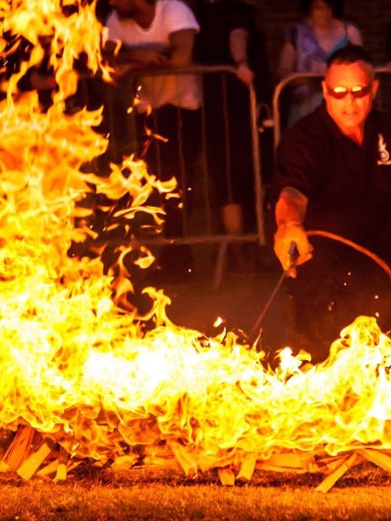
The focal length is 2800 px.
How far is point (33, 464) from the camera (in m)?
10.306
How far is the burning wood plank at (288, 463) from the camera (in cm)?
1021.0
